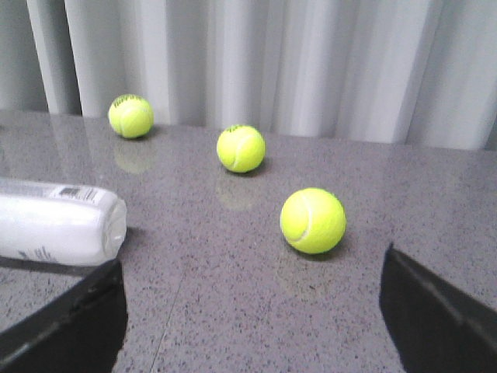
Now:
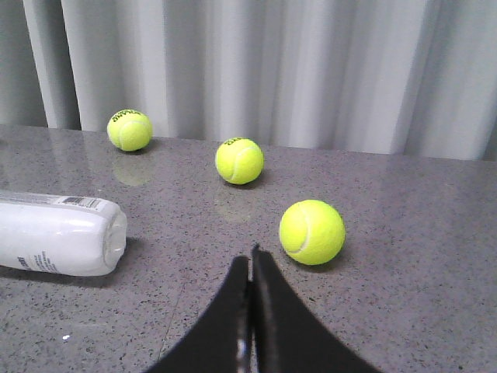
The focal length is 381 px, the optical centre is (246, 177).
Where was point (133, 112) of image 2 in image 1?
[134, 98]
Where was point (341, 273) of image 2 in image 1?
[341, 262]
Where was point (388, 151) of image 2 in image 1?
[390, 140]
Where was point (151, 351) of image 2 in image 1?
[153, 338]
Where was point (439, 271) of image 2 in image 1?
[439, 261]
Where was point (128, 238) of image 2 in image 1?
[129, 225]
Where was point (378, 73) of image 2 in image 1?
[382, 61]
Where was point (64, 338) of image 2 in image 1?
hidden
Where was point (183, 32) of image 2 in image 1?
[185, 17]
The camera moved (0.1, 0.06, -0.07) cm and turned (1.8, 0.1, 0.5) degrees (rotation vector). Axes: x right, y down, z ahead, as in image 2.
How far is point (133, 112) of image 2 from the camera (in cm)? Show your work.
Match in image 1: (134, 98)
Lens distortion: small
Without the rotation = (134, 98) rotated by (-1.8, -0.1, -0.5) degrees = (133, 111)
Parallax in y = 111 - 112 = -1 px, too small to triangulate
Estimated depth ~ 60.9 cm
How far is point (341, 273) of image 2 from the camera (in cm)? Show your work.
Match in image 1: (341, 262)
Lens distortion: small
Without the rotation = (341, 262) rotated by (-1.8, -0.1, -0.5) degrees = (342, 274)
Parallax in x = 342 - 341 = 1 px, too small to triangulate
Estimated depth ~ 38.9 cm
